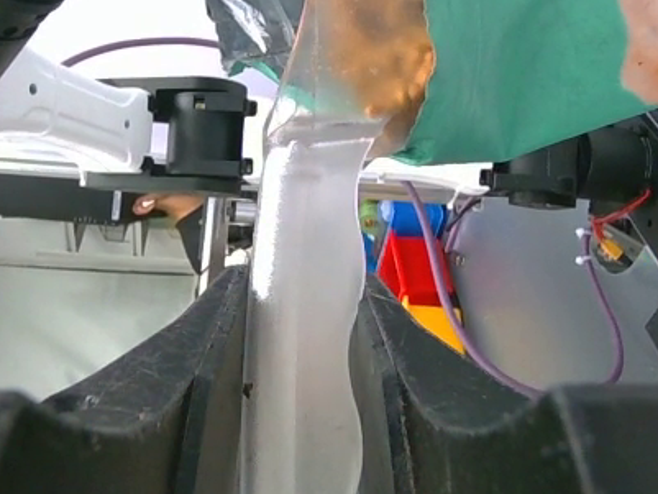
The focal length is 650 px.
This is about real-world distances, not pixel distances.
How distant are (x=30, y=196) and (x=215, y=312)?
89.6 cm

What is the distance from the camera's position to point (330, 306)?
5.06 inches

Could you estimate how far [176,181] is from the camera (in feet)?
1.629

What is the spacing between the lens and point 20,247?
134.78 inches

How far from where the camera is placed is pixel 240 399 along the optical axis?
111 mm

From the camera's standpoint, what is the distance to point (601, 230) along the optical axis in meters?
0.571

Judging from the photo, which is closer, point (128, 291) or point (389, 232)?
point (389, 232)

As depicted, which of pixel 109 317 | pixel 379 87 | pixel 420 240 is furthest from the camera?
pixel 109 317

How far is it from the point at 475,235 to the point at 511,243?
0.119 metres

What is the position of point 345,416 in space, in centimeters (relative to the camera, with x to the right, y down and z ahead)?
(0.3, 3.2, 12.4)

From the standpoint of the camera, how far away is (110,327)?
3.298 meters

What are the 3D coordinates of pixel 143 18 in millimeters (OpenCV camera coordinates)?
(-177, -218, 597)

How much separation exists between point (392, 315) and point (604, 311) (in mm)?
548

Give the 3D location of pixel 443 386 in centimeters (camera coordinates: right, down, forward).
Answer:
(1.4, 1.7, 7.9)

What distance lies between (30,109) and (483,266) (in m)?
0.648

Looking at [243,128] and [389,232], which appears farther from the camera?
[389,232]

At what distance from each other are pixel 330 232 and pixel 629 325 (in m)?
0.507

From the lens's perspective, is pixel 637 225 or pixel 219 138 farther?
pixel 637 225

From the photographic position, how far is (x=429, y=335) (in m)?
0.100

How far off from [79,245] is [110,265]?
0.199 meters

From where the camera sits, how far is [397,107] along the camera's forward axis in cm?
14.5

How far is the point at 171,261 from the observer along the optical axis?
367.1 centimetres

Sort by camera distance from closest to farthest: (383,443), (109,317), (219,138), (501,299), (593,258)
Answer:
1. (383,443)
2. (219,138)
3. (593,258)
4. (501,299)
5. (109,317)
